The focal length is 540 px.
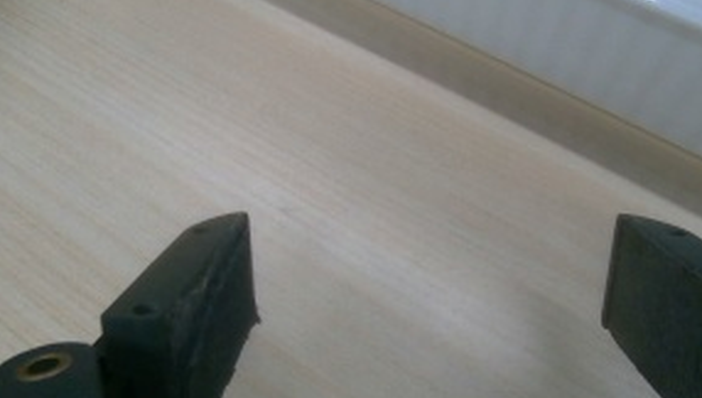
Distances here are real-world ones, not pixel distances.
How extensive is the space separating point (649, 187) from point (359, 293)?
0.258 ft

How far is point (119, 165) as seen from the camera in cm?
14.4

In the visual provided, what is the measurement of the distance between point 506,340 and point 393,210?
4.1cm

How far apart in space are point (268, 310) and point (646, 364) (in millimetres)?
78

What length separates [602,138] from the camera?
0.139m

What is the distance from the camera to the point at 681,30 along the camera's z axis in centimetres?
10.7

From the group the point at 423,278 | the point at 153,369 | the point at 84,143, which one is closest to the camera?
the point at 153,369

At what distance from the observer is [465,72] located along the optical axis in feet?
0.496

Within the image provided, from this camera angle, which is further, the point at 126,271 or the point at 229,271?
the point at 126,271

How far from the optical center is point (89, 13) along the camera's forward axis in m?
0.169

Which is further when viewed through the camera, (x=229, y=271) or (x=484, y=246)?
(x=484, y=246)

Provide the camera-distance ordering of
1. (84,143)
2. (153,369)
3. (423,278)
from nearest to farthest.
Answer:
1. (153,369)
2. (423,278)
3. (84,143)

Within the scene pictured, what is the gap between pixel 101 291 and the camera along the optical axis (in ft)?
0.421

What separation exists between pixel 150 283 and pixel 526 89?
0.116 meters

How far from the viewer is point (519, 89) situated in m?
0.148

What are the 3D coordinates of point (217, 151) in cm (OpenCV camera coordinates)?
(-3.5, -1.3, 14.4)

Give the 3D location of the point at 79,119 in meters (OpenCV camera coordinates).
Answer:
(-0.074, -0.022, 0.151)

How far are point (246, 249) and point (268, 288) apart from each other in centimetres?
3.9

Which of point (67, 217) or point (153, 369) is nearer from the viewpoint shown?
point (153, 369)

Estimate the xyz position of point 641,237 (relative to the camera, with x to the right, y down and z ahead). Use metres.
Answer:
(0.047, 0.006, 0.083)

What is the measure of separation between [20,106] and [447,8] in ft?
0.399

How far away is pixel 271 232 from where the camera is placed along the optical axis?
0.133 metres

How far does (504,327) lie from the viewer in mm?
119
